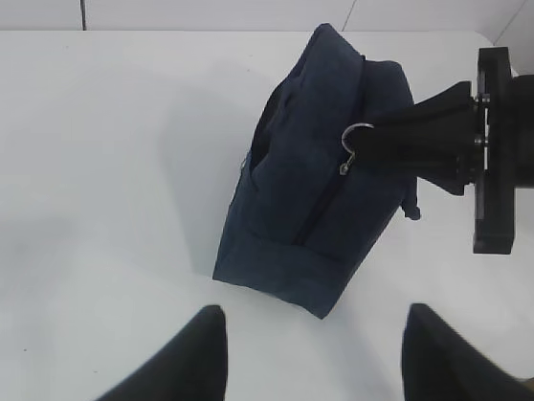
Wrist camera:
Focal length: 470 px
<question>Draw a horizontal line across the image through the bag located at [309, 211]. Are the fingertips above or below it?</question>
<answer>below</answer>
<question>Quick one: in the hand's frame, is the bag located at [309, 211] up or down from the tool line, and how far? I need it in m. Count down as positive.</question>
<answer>0.05</answer>
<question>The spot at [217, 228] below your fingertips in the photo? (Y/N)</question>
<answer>N</answer>
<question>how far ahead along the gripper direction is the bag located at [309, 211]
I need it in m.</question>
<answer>0.23</answer>
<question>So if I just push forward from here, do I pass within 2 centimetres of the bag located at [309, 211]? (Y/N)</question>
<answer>N</answer>
